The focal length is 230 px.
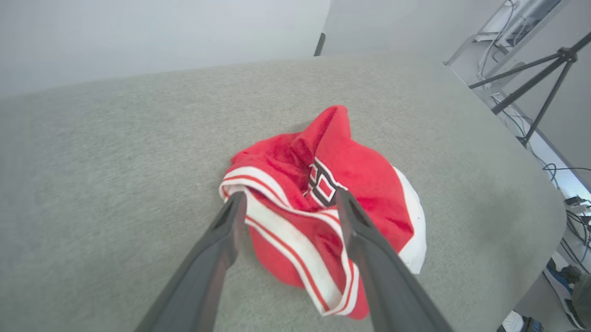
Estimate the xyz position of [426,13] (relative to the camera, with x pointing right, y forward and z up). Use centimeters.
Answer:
(49.9, 83.4, 55.6)

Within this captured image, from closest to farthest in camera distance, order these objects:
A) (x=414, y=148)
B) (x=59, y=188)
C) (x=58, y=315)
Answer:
1. (x=58, y=315)
2. (x=59, y=188)
3. (x=414, y=148)

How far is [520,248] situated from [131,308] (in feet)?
1.592

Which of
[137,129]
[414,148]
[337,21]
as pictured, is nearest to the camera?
[137,129]

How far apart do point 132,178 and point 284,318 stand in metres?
0.193

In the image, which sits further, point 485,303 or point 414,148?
point 414,148

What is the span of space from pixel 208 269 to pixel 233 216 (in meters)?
0.024

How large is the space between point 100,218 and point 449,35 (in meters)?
1.386

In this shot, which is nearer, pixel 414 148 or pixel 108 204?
pixel 108 204

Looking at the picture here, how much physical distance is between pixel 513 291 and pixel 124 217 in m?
0.460

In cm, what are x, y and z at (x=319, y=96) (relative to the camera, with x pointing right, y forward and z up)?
(4.0, 36.1, 10.1)

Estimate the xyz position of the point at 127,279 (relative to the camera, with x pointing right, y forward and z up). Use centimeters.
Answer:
(-13.3, 17.5, -9.6)

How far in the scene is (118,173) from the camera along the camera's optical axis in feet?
0.719

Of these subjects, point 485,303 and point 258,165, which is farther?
point 485,303

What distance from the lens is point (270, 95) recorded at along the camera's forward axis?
0.335 m

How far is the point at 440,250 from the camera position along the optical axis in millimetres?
272

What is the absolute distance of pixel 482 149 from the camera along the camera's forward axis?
0.419 meters

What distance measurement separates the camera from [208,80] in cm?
32.9

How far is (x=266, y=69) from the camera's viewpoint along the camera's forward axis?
0.378 m

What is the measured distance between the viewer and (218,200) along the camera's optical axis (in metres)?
0.226

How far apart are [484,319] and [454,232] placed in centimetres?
10.0

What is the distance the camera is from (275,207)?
0.169 metres

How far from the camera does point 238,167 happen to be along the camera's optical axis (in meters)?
0.195
